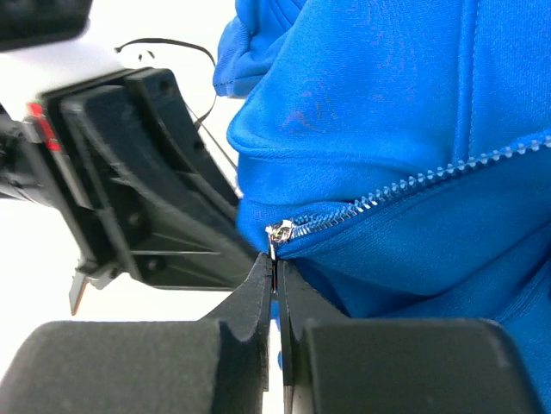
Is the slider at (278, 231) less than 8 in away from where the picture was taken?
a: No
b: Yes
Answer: b
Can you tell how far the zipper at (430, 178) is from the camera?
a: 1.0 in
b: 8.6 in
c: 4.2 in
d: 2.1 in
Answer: c
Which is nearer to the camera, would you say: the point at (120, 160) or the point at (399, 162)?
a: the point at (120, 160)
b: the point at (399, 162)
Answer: b
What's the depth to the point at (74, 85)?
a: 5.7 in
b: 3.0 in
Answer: a
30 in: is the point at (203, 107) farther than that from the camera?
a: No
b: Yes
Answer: a
